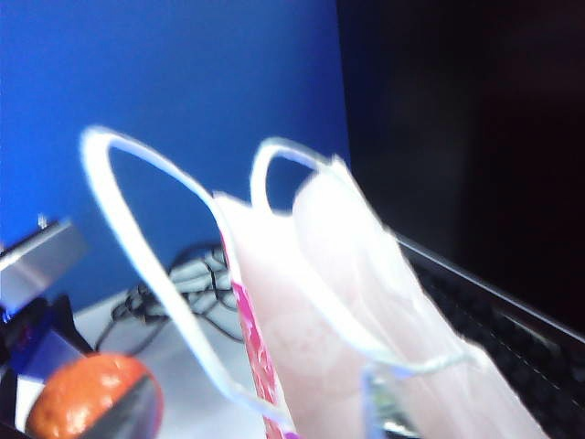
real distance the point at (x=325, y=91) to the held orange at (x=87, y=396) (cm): 51.4
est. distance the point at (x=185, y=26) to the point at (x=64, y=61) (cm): 14.1
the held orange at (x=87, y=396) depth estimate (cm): 24.0
